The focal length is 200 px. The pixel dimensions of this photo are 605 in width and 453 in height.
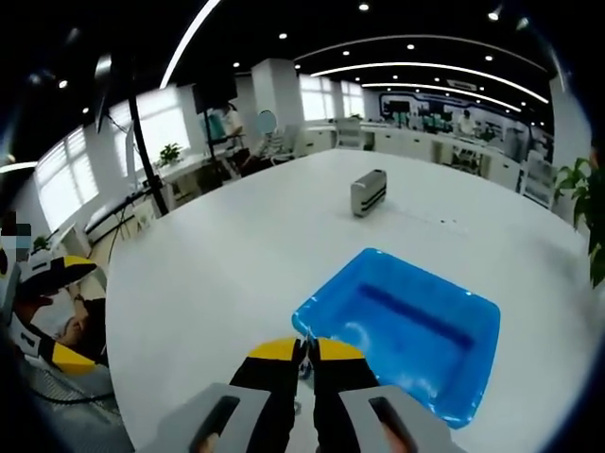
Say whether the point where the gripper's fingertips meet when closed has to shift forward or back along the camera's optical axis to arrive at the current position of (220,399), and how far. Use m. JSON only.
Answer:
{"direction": "back", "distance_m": 0.080}

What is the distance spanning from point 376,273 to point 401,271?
31mm

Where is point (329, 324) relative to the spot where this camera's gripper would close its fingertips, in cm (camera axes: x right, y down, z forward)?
(2.1, 2.3, 6.9)

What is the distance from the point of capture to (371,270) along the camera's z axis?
0.21 meters

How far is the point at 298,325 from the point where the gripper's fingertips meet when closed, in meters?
0.03

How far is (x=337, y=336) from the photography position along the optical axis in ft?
0.61

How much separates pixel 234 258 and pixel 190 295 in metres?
0.10

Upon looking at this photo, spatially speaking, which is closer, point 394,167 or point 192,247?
point 192,247

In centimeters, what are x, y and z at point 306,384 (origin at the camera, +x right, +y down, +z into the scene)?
(0.2, 12.8, 14.8)

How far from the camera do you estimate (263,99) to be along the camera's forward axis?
10.844ft

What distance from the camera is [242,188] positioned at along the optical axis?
0.61 meters

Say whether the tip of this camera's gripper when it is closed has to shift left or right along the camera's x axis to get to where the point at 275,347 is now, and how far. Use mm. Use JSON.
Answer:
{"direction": "left", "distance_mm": 18}

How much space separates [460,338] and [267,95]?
4.43 m

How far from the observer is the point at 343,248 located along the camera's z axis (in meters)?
0.30

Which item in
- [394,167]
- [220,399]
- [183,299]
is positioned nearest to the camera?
[220,399]

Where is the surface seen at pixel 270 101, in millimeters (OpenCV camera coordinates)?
(-685, -2852, 3258)

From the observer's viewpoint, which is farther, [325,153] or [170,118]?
[170,118]

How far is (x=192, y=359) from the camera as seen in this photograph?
0.17 meters

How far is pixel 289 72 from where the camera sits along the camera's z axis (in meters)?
3.07

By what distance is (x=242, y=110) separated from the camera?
3763 millimetres

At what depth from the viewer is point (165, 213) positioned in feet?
2.32

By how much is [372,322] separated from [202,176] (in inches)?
103.08

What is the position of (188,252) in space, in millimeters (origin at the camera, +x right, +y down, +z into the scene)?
(-226, 19, 343)

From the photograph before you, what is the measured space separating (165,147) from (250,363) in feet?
10.77

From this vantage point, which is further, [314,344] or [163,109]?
[163,109]

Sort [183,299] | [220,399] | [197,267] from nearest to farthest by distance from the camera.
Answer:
[220,399] → [183,299] → [197,267]

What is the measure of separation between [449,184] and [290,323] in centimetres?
62.9
